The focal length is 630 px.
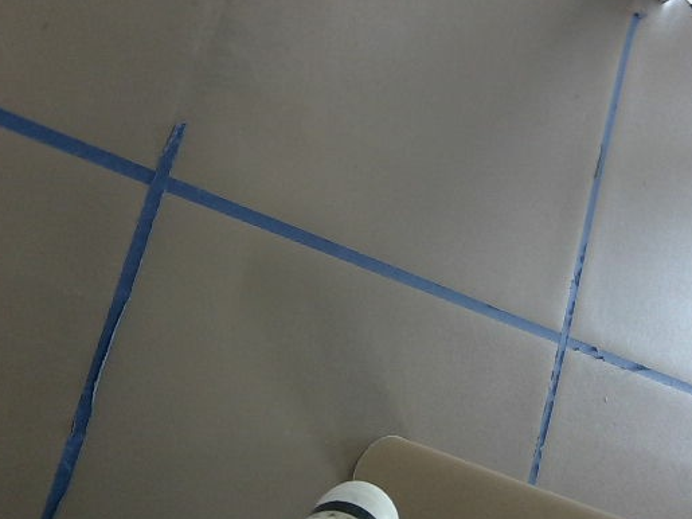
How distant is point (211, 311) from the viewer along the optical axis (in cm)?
41.6

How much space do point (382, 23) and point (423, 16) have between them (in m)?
0.042

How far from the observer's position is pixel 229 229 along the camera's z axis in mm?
424

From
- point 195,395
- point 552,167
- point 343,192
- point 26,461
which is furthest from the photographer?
point 552,167

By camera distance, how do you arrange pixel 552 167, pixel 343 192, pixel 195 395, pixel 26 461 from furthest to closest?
pixel 552 167
pixel 343 192
pixel 195 395
pixel 26 461

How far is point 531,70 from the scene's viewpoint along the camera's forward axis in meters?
0.578

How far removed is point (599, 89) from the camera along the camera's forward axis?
2.059 feet

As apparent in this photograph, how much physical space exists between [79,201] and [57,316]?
0.229 feet

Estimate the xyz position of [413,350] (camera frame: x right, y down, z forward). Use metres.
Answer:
(0.053, 0.072, 0.504)

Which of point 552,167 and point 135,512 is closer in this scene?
point 135,512

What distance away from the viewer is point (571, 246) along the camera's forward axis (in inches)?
23.81

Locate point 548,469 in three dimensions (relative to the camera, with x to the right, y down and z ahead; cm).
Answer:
(18.7, 19.5, 58.4)

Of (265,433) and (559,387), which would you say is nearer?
(265,433)

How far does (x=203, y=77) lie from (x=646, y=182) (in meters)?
0.476

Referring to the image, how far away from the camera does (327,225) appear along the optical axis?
18.26 inches

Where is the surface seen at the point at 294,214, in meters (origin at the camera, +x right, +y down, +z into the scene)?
(-0.036, -0.032, 0.450)

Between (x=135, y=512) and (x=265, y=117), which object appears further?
(x=265, y=117)

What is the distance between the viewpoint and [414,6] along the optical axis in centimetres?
50.9

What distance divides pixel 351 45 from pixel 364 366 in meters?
0.240

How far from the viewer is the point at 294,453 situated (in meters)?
0.446

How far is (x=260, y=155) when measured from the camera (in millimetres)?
437

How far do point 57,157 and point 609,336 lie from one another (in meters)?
0.522

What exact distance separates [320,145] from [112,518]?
0.284 m
